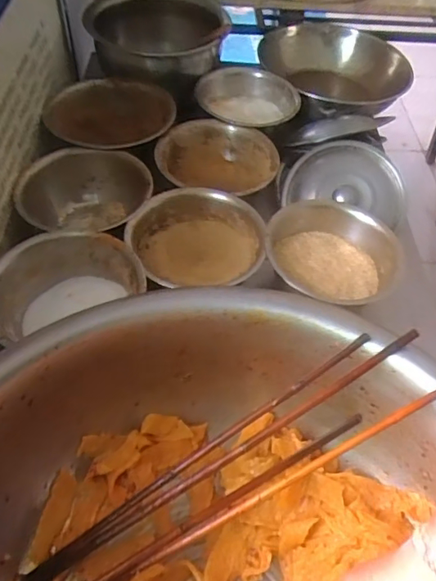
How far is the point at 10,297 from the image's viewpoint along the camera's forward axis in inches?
25.50

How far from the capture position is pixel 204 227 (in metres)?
0.73

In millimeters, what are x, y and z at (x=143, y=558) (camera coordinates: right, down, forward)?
(-68, 245, 470)

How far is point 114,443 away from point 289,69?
90.6 centimetres

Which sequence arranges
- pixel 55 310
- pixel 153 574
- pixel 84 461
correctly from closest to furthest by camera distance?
1. pixel 153 574
2. pixel 84 461
3. pixel 55 310

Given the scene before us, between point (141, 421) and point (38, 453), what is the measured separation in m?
0.11

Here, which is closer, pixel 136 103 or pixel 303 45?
pixel 136 103

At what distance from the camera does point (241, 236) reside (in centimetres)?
72.6

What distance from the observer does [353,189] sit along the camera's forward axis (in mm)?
767

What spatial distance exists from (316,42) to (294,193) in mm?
536

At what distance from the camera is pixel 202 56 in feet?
2.96

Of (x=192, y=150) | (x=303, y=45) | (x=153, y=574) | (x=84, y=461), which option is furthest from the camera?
(x=303, y=45)

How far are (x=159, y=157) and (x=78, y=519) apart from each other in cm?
53.3

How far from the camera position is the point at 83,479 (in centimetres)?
54.5

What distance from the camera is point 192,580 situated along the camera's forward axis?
0.49m

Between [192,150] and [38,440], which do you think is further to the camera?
[192,150]

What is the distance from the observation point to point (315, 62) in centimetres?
113.3

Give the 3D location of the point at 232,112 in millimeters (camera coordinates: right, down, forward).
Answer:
(28, -336, 962)

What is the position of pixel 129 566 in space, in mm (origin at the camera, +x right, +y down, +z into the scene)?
(-80, 250, 466)

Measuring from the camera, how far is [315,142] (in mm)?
825

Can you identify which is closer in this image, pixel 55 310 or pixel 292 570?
pixel 292 570

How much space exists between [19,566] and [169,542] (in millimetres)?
148

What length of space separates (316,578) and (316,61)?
102.6 centimetres
